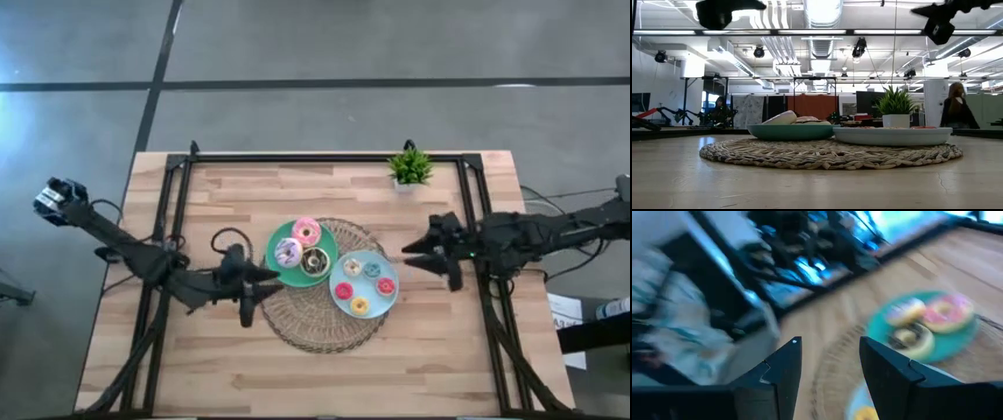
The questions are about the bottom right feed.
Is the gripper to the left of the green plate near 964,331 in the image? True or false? True
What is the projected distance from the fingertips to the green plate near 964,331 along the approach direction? 198 millimetres
